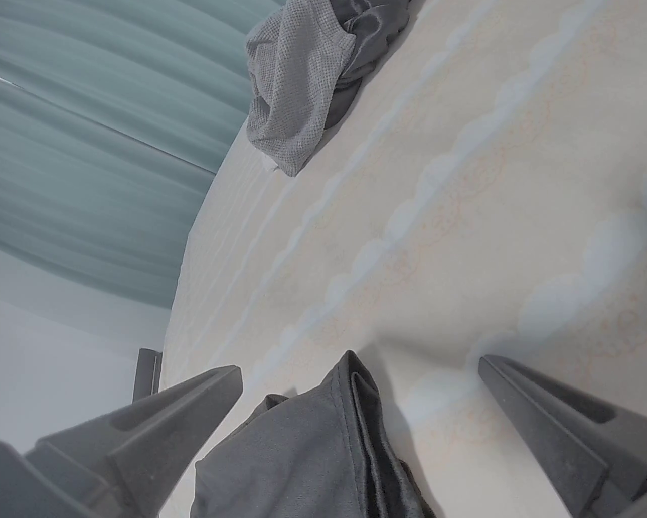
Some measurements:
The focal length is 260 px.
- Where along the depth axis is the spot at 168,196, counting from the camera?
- Roughly 1.59 m
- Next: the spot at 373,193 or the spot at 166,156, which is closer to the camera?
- The spot at 373,193
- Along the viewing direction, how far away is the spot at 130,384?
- Roughly 1.88 m
